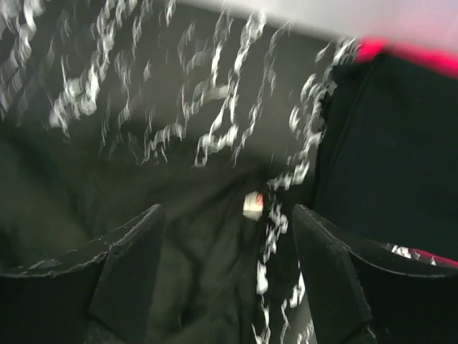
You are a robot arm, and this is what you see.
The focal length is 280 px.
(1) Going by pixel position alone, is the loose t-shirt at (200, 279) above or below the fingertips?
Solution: below
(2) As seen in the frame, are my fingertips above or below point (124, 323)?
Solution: above
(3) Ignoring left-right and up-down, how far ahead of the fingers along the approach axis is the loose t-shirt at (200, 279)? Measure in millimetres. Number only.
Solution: 49
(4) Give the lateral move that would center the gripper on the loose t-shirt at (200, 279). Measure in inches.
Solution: left: 1.5
